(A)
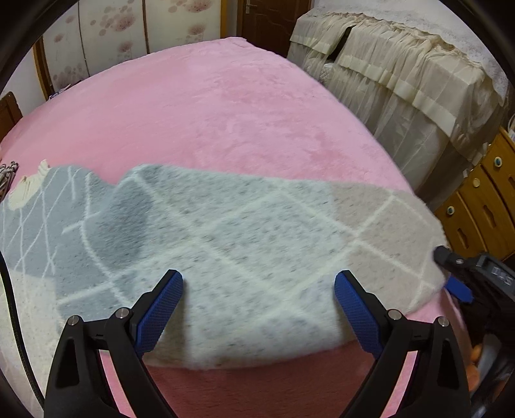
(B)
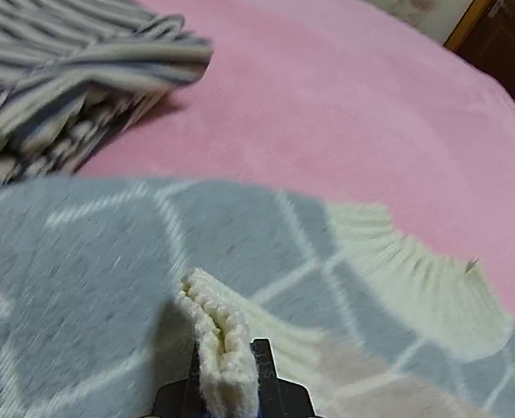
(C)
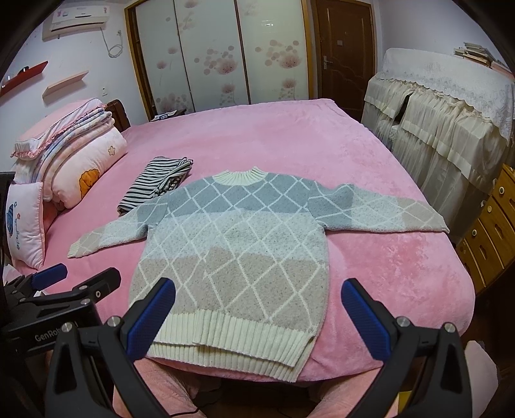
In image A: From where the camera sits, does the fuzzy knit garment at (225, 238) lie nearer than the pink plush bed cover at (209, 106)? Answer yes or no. yes
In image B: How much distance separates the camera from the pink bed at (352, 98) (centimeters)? It's roughly 41.0 cm from the lens.
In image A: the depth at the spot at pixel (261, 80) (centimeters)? It's 29.5 cm away.
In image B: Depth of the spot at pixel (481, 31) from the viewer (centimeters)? About 210.9 cm.
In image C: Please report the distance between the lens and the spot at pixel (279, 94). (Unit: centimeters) I'd say 192.9 cm.
